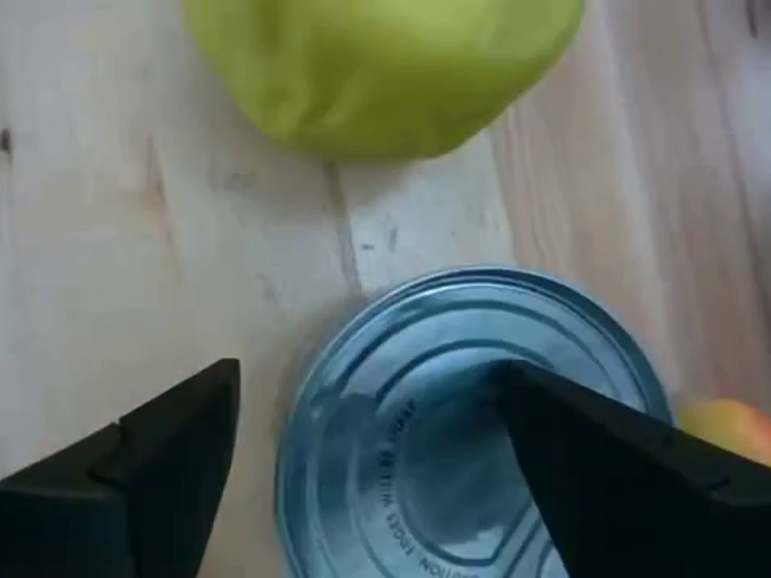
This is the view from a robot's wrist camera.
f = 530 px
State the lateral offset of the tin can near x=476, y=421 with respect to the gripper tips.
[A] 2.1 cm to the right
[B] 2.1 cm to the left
[A] 2.1 cm to the right
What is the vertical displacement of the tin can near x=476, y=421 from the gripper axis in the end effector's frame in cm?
0.8 cm down
